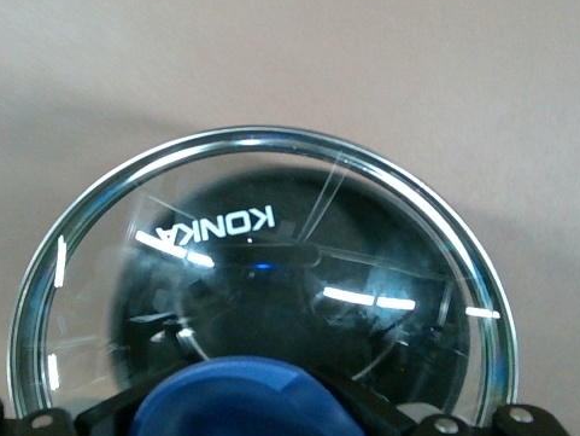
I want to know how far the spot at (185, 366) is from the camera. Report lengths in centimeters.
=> 12.7
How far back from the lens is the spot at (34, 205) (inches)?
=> 11.6
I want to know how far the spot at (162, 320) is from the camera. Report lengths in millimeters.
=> 200
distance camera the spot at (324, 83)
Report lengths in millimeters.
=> 279
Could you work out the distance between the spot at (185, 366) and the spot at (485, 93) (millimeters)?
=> 238
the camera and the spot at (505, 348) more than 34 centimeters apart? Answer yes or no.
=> no
